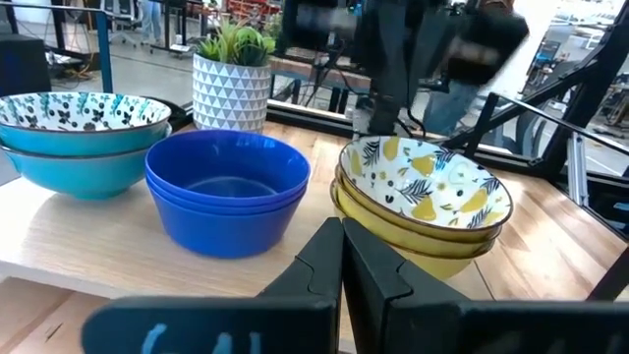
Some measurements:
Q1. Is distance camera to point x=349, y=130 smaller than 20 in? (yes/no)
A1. No.

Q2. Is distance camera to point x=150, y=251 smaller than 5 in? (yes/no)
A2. No.

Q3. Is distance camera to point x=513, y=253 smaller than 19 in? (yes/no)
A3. Yes.

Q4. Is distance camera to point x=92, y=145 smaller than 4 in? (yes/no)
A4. No.

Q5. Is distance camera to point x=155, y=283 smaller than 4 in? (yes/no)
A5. No.

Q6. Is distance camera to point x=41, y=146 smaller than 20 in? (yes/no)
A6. Yes.

